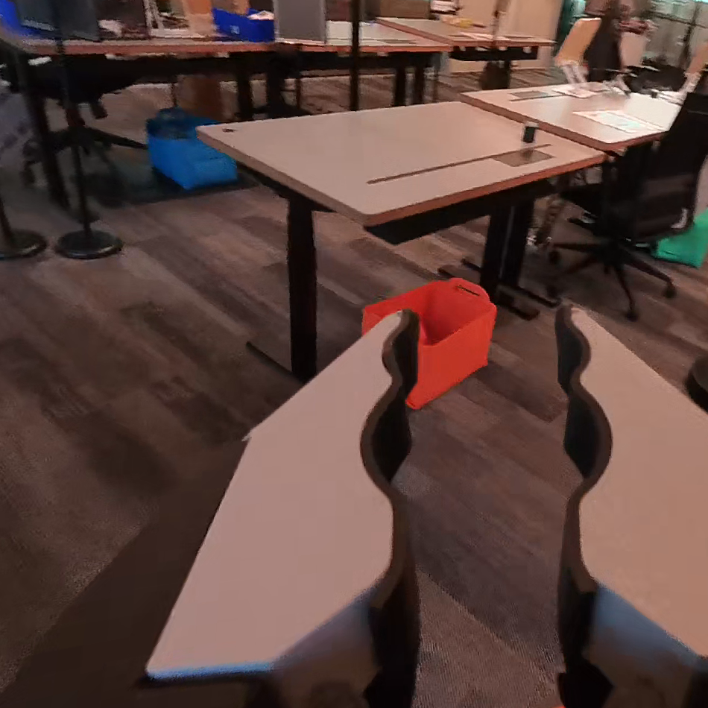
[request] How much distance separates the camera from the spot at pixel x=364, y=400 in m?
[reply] 0.10 m
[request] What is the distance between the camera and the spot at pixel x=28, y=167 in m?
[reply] 3.48 m
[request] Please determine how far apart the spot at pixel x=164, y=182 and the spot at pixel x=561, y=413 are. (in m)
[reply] 2.61 m
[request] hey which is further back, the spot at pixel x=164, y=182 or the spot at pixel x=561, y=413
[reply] the spot at pixel x=164, y=182
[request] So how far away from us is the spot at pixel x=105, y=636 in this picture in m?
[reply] 0.07 m
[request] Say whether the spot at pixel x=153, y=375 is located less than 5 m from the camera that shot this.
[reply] yes
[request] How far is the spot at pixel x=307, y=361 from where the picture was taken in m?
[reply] 2.13 m
